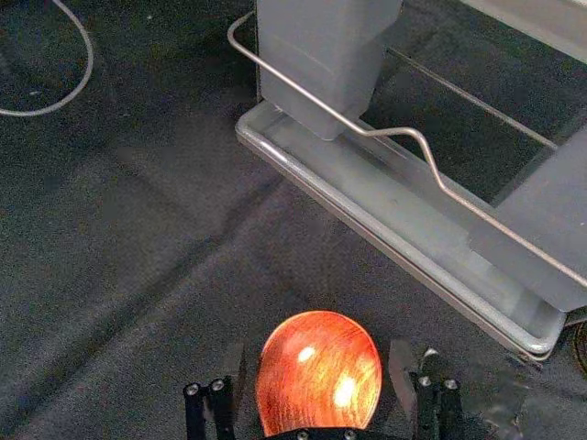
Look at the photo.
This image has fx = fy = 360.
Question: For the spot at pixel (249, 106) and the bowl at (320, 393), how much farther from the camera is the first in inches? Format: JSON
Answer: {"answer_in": 4.3}

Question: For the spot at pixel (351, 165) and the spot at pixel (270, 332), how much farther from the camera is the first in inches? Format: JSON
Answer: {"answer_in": 1.4}

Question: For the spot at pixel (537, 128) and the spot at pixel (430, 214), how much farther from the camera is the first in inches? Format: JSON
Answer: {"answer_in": 2.5}

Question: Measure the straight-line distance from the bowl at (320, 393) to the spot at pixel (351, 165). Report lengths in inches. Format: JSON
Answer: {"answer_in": 5.9}

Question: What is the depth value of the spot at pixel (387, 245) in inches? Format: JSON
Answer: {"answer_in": 9.2}

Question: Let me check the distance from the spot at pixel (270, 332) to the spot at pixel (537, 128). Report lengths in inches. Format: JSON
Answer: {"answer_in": 11.0}

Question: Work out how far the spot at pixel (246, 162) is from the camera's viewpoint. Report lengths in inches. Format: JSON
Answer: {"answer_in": 10.5}

